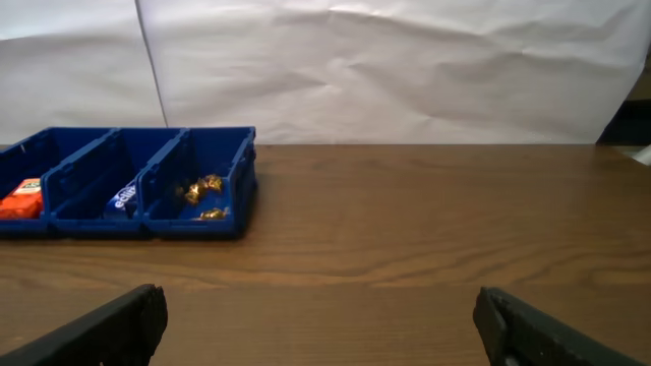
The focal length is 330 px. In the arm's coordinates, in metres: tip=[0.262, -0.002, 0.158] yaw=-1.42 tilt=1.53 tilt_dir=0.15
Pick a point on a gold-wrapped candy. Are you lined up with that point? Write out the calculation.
Gold-wrapped candy: at (214, 181)
Spot straight below the gripper: below the picture
Error right in the picture ≈ -0.166 m
Error up in the picture ≈ 0.342 m
Picture right, in the arm's axes = (cos(yaw), sin(yaw)) = (cos(-1.42), sin(-1.42)) = (0.150, -0.989)
Picture up, in the arm's axes = (-sin(yaw), cos(yaw)) = (0.989, 0.150)
Move = error right * picture right + error up * picture up = -0.166 * (0.150, -0.989) + 0.342 * (0.989, 0.150) = (0.313, 0.215) m
Target = tip + move = (0.262, -0.002) + (0.313, 0.215) = (0.575, 0.213) m
Distance to move = sqrt(0.313^2 + 0.215^2) = 0.380 m
Lined up (within 0.02 m)? 0.380 >= 0.02, so no
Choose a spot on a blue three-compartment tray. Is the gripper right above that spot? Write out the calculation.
Blue three-compartment tray: at (84, 161)
Spot straight below the gripper: below the picture
Error right in the picture ≈ -0.287 m
Error up in the picture ≈ 0.274 m
Picture right, in the arm's axes = (cos(yaw), sin(yaw)) = (cos(-1.42), sin(-1.42)) = (0.150, -0.989)
Picture up, in the arm's axes = (-sin(yaw), cos(yaw)) = (0.989, 0.150)
Move = error right * picture right + error up * picture up = -0.287 * (0.150, -0.989) + 0.274 * (0.989, 0.150) = (0.228, 0.325) m
Target = tip + move = (0.262, -0.002) + (0.228, 0.325) = (0.490, 0.323) m
Distance to move = sqrt(0.228^2 + 0.325^2) = 0.397 m
Lined up (within 0.02 m)? 0.397 >= 0.02, so no
